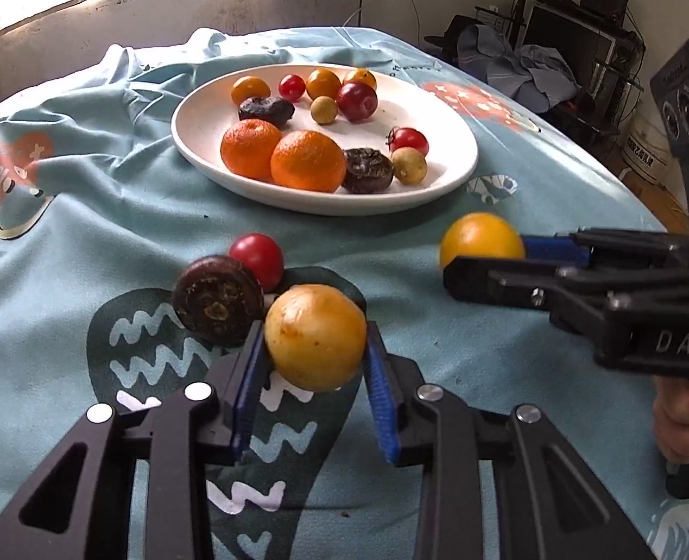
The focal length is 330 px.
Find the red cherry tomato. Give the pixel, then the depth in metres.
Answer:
(257,254), 0.157 metres

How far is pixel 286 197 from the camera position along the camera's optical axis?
0.175 meters

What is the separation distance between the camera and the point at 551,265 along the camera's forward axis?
101 mm

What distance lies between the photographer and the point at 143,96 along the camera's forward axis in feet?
0.874

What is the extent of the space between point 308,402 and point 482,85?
55.8 centimetres

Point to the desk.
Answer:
(14, 280)

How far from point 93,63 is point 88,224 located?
0.972m

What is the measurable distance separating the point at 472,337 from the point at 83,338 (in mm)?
206

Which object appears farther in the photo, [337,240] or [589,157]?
[589,157]

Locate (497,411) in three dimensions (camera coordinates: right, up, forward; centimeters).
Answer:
(7.8, -6.8, 14.8)

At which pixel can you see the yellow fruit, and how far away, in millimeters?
[316, 337], 102 millimeters

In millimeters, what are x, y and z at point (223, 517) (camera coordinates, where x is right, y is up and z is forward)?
(-45, -98, 103)

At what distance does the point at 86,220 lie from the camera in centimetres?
16.3

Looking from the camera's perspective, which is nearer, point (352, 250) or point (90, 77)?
point (352, 250)

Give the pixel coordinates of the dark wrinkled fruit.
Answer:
(218, 300)

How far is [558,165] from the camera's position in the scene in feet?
0.978

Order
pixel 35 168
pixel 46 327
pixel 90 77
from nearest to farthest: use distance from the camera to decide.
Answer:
pixel 46 327, pixel 35 168, pixel 90 77

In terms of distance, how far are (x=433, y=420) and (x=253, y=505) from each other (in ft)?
0.286

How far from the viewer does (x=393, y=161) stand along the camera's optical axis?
229 mm

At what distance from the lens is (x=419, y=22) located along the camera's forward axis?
3.351 feet

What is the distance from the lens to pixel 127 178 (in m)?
0.203
